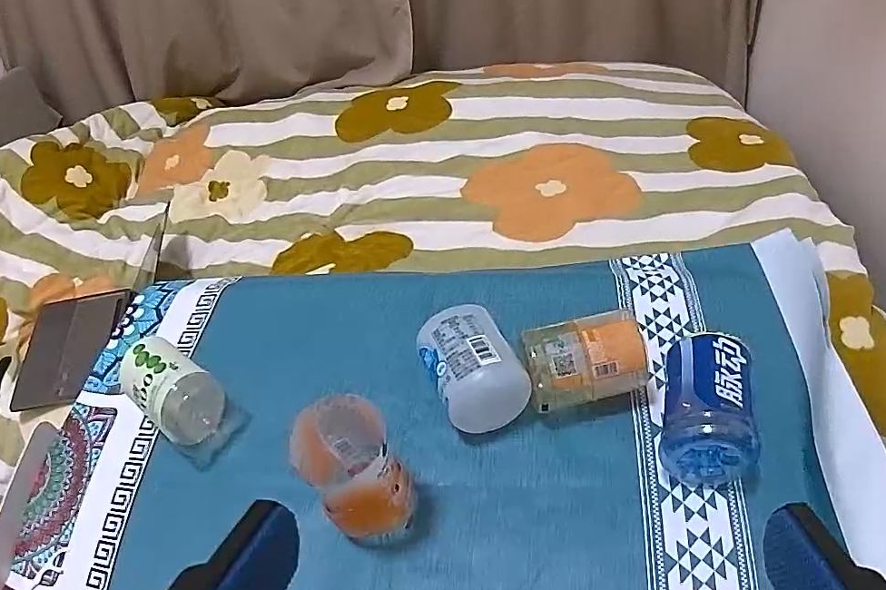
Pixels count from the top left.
Operator: Coming at the orange cup @ <353, 463> from the side opposite the green-white cup @ <173, 399>: is that the right or left in the camera image?
Robot: right
Operator: Should I tell a person facing the camera to turn to their left from the orange cup @ <353, 463> to find the yellow-orange cup @ <589, 360>?
Robot: yes
Operator: The arm sets a ruler down so it separates the white-blue cup @ <476, 368> from the green-white cup @ <173, 399>. Which side of the ruler is the green-white cup @ <173, 399> on in the image, left or right?
Robot: left
Operator: Pushing a blind up over this picture from the bottom, which disappears first: the white-blue cup @ <476, 368> or the orange cup @ <353, 463>?
Robot: the orange cup
